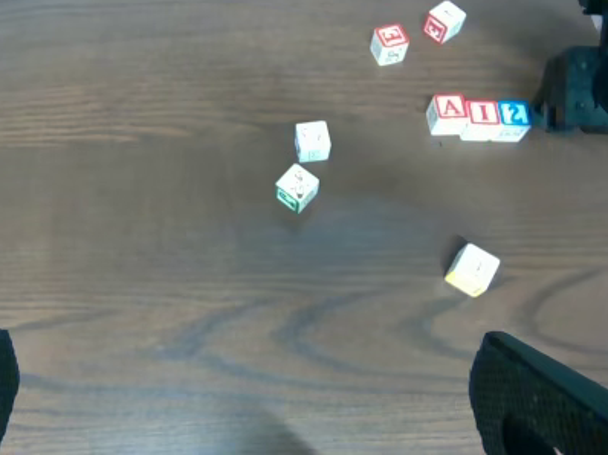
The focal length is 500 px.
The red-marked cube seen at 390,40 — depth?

The camera sees the red-marked cube seen at 390,40 at a depth of 541 mm.

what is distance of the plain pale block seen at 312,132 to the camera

The plain pale block seen at 312,132 sits 492 mm from the camera.

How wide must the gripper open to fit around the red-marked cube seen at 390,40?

For the red-marked cube seen at 390,40, the width is 42 mm.

